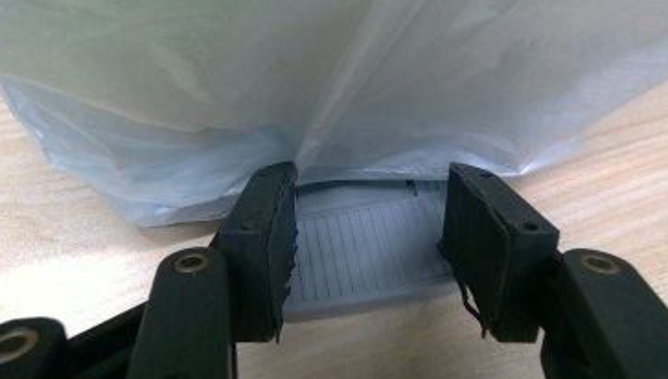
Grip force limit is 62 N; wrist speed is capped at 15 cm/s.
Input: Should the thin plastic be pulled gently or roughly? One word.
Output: Gently
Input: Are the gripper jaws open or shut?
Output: Open, with a gap between them
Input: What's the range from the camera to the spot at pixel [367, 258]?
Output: 102 millimetres
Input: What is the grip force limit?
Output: 62 N
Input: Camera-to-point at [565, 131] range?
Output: 108 millimetres
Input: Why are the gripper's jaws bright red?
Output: They aren't; they're black.
